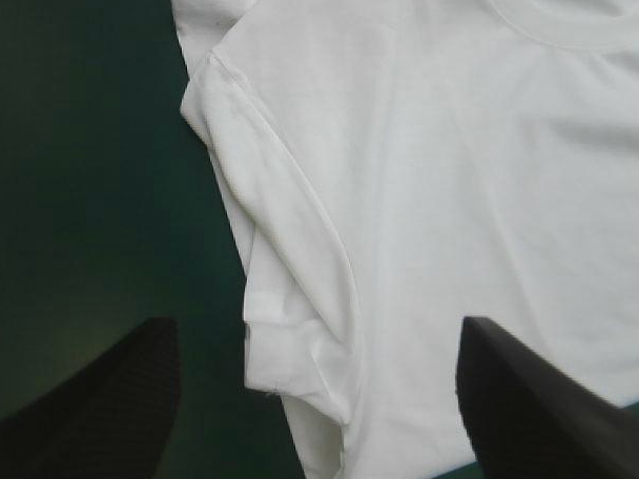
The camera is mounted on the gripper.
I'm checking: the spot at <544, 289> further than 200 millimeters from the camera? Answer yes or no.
yes
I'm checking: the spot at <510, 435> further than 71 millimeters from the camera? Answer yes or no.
yes
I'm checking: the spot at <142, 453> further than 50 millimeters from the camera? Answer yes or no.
yes
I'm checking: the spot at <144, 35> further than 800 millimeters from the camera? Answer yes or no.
no
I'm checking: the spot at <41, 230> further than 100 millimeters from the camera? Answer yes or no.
yes
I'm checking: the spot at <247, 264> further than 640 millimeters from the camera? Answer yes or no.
no
